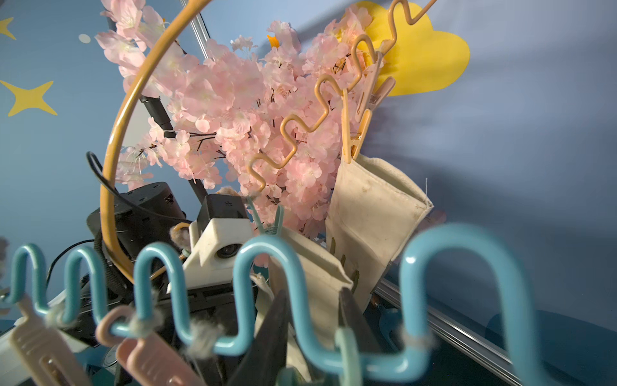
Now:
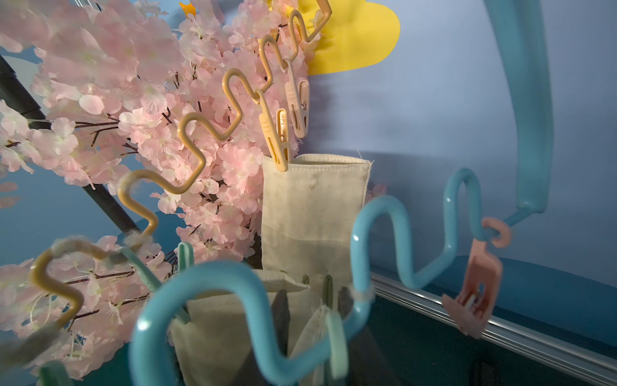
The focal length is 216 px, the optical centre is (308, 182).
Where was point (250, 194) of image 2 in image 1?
[306, 202]
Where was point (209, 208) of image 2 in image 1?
[272, 209]
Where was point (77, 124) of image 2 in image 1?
[190, 134]
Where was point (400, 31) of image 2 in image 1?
[470, 57]
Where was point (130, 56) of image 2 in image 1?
[230, 92]
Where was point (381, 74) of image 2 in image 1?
[446, 99]
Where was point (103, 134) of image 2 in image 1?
[205, 142]
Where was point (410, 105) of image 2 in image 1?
[478, 131]
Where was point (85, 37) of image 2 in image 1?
[205, 83]
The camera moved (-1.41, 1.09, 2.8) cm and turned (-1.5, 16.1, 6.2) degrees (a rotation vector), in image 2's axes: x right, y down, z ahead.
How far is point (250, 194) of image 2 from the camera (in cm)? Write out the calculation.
Match in image 1: (306, 202)
Lens distortion: small
With the camera's turn undone = (306, 202) rotated by (1.5, -16.1, -6.2) degrees = (246, 200)
Parallax in y = 200 − 194 = 6 px, too small to triangulate
Depth ≈ 31.8 cm
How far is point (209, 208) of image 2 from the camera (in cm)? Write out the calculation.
Match in image 1: (272, 209)
Lens distortion: small
With the camera's turn undone = (272, 209) rotated by (1.5, -16.1, -6.2) degrees = (208, 213)
Parallax in y = 213 − 208 = 5 px, too small to triangulate
Depth ≈ 33.8 cm
